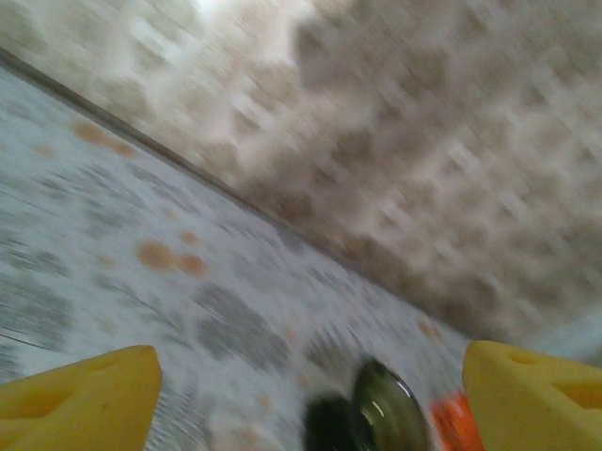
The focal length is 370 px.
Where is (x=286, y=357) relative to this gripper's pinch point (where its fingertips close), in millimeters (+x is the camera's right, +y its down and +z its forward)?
(-22, 116, 324)

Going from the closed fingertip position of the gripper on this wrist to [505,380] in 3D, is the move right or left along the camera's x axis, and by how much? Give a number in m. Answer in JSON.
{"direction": "right", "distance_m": 0.040}

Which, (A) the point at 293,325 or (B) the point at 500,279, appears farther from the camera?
(B) the point at 500,279

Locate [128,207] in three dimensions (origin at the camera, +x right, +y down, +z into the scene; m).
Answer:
(-0.195, -0.021, 0.405)

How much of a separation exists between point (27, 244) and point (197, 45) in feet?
0.952

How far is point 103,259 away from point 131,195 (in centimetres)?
9.7

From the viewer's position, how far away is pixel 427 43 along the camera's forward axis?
44.4cm

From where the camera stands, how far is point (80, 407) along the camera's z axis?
0.208 ft

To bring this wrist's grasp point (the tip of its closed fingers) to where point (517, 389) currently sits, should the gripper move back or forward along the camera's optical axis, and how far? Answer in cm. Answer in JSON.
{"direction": "back", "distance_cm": 2.3}

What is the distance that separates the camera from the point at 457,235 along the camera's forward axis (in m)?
0.638

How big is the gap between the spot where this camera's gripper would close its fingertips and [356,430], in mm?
267

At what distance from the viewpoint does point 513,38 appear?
0.441 metres

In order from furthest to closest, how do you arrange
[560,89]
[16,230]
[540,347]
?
[540,347] → [560,89] → [16,230]

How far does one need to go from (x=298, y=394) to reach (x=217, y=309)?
12.7cm

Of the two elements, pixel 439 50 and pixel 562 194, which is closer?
pixel 439 50

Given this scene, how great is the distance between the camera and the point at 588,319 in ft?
2.606

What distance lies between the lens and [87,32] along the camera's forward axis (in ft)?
1.410

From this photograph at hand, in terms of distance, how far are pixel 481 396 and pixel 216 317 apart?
1.111 feet

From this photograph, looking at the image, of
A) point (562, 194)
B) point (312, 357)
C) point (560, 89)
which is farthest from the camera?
point (562, 194)

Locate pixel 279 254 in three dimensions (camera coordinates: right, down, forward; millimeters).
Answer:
(-35, 41, 531)

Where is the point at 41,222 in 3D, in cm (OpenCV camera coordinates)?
(-23.8, -0.4, 32.9)

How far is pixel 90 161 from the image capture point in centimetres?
41.0

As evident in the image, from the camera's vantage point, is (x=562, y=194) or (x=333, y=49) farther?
(x=562, y=194)

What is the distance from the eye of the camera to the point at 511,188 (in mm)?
578

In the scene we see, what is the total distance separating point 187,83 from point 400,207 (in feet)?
1.201

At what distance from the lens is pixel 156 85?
0.470 metres

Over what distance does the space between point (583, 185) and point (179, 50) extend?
63.0cm
